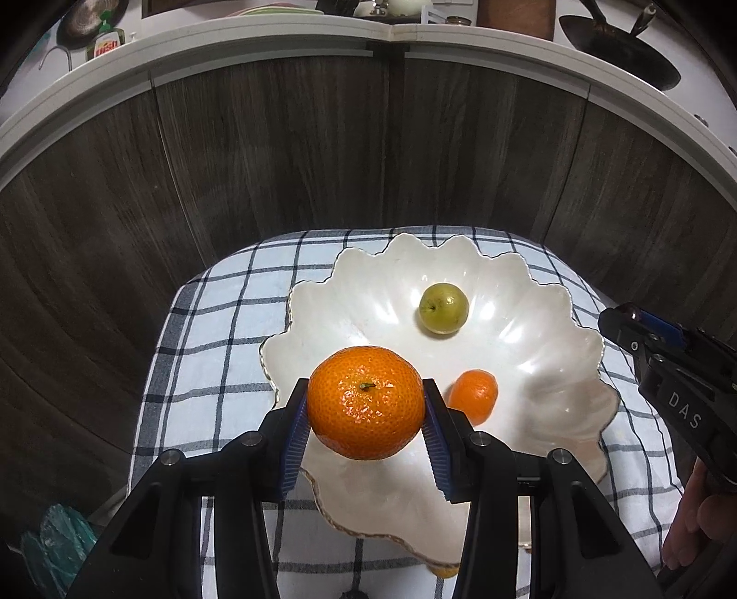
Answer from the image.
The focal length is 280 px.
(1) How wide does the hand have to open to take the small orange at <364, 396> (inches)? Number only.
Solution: 1.7
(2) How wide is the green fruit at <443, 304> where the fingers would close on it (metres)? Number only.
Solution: 0.046
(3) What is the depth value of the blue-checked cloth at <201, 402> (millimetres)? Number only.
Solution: 222
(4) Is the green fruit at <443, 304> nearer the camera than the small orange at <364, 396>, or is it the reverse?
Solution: small orange
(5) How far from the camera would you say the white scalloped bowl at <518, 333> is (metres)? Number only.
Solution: 0.262
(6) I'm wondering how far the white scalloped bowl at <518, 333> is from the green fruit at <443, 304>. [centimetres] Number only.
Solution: 9.5
